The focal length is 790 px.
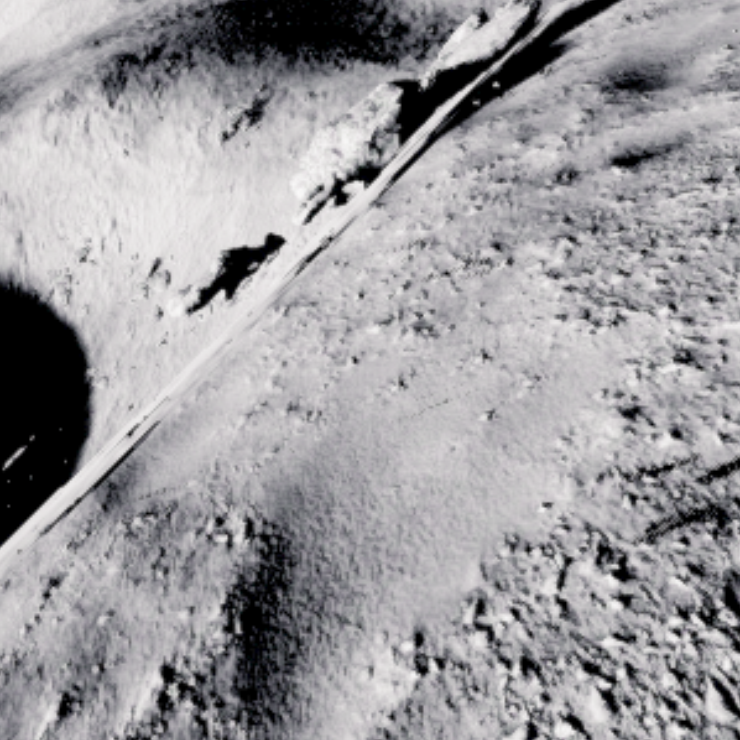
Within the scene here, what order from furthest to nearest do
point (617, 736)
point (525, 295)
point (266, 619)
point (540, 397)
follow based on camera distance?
1. point (525, 295)
2. point (540, 397)
3. point (266, 619)
4. point (617, 736)

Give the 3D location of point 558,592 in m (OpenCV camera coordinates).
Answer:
(0.45, 0.52, 2.07)

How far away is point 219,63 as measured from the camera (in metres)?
65.3

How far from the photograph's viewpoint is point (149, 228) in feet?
193

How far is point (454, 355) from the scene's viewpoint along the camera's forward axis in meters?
3.28

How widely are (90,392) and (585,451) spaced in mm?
52697

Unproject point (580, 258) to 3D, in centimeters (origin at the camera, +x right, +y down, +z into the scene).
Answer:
(89, -49, 341)

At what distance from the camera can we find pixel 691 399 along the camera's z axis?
2372 mm

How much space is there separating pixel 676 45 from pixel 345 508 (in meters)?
4.14

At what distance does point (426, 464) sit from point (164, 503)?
1343mm

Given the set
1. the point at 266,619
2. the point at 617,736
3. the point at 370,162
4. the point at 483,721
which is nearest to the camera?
the point at 617,736

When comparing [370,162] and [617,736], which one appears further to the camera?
[370,162]

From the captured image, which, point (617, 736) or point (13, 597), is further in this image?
point (13, 597)

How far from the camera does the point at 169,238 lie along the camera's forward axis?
56.6m

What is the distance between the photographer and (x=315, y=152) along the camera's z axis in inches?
288

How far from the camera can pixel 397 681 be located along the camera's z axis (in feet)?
6.92

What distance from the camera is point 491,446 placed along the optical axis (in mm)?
2669

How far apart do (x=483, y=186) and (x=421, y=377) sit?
6.53 ft

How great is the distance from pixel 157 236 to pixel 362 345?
2253 inches

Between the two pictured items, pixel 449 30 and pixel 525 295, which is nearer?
pixel 525 295

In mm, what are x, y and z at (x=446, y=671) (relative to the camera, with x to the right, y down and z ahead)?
(172, 698, 2057)

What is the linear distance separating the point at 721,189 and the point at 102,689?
2954 millimetres

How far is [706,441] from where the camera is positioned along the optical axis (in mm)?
2217
